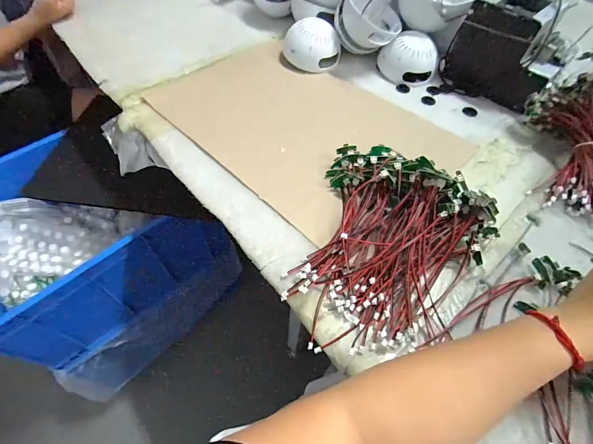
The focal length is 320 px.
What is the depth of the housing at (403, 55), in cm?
62.0
